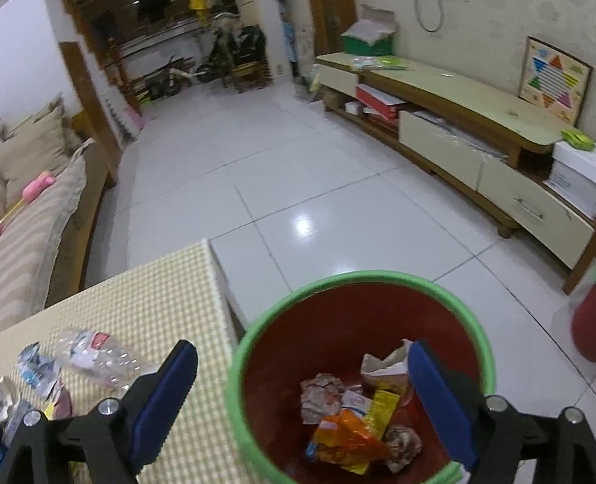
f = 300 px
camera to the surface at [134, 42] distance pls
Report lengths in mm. Close to 3114 millimetres.
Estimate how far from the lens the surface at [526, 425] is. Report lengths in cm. Its depth is about 5.3 centimetres.
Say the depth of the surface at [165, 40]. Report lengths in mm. I'd estimate 3335 millimetres.
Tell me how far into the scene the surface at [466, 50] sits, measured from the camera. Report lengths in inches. It's 41.2 inches away.
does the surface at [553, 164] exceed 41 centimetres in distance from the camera yep
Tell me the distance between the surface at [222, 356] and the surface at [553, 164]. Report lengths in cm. They're about 100.5 centimetres apart.
